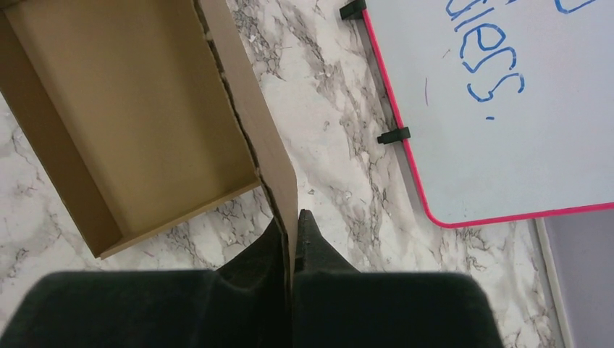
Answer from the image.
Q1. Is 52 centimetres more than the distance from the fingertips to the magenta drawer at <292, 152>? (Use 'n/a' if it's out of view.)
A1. n/a

